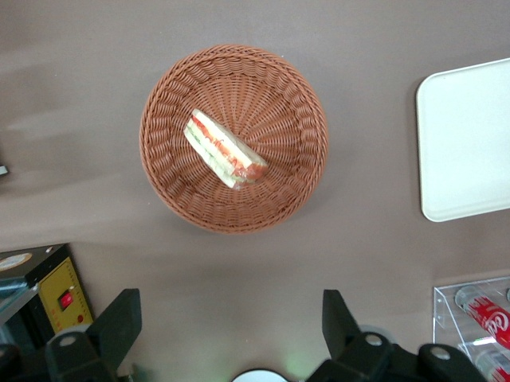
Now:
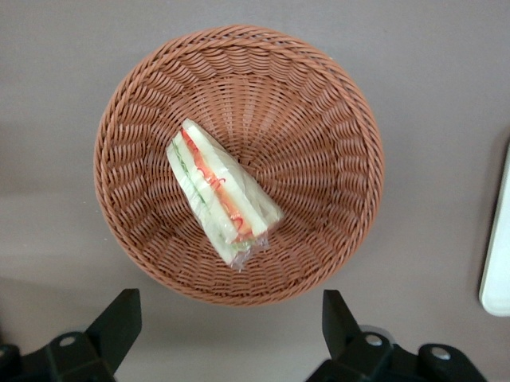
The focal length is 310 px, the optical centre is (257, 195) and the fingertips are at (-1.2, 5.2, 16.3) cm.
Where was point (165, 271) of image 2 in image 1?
[193, 214]
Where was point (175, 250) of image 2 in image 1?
[198, 201]
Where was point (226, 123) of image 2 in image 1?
[220, 108]
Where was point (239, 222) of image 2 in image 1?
[235, 161]
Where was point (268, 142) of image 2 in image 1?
[249, 116]
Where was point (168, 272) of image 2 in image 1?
[195, 215]
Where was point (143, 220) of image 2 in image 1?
[174, 183]
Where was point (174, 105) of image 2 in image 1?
[184, 102]
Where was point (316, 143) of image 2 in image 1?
[282, 113]
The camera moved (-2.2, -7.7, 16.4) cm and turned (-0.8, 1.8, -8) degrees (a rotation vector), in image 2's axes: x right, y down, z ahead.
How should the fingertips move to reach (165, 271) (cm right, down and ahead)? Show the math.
Match in image 1: (193, 214)
Lens distortion: small
With the camera's turn undone = (193, 214) rotated by (0.8, -1.8, 8) degrees = (181, 200)
Shift in y = 200 - 271 = -71 px
Pixels from centre = 200 - 195 = 5 px
Depth = (focal length * move down - pixels from centre * move ahead) / shift = (310 * (-7.7) - 5 * 16.4) / (-71) = (-2387 - 82) / (-71) = -2469 / (-71) = 34.8 cm
Right of the camera = (x - centre x) * depth / focal length = (165 - 257) * 34.8 / 310 = -10.3 cm
Down from the camera = (y - centre y) * depth / focal length = (271 - 195) * 34.8 / 310 = 8.5 cm
From the fingertips = (right, down, depth) - fingertips = (-10.3, 8.5, 34.8) - (-1.2, 5.2, 16.3) = (-9.1, 3.3, 18.5) cm
Between the fingers? no
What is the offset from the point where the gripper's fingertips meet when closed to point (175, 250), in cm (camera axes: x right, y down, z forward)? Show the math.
Match in image 1: (198, 201)
Lens distortion: small
With the camera's turn undone = (198, 201) rotated by (0.8, -1.8, 8) degrees = (188, 188)
Shift in y = 188 - 250 = -62 px
Pixels from centre = 188 - 195 = -7 px
Depth = (focal length * move down - pixels from centre * move ahead) / shift = (310 * (-7.7) - (-7) * 16.4) / (-62) = (-2387 - (-114.8)) / (-62) = -2272.2 / (-62) = 36.6 cm
Right of the camera = (x - centre x) * depth / focal length = (175 - 257) * 36.6 / 310 = -9.7 cm
Down from the camera = (y - centre y) * depth / focal length = (250 - 195) * 36.6 / 310 = 6.5 cm
From the fingertips = (right, down, depth) - fingertips = (-9.7, 6.5, 36.6) - (-1.2, 5.2, 16.3) = (-8.5, 1.3, 20.3) cm
Between the fingers? no
